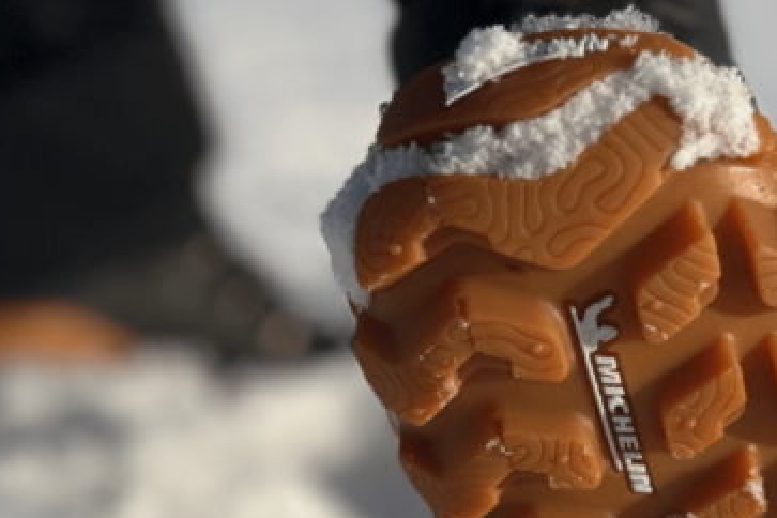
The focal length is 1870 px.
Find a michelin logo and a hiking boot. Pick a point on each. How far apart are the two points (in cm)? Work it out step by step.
Michelin logo: pixel (611, 394), depth ≈ 45.4 cm
Hiking boot: pixel (653, 495), depth ≈ 47.5 cm
Gap in the image plane ≈ 2.7 cm
Depth gap = 47.5 - 45.4 = 2.1 cm
Total distance = √(gap in the image plane² + depth gap²) = √(2.7² + 2.1²) = 3.4 cm
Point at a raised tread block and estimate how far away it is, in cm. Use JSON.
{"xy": [564, 193], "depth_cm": 42.5}
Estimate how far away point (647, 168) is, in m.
0.42
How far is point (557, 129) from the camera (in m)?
0.42
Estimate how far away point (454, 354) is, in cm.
44.1
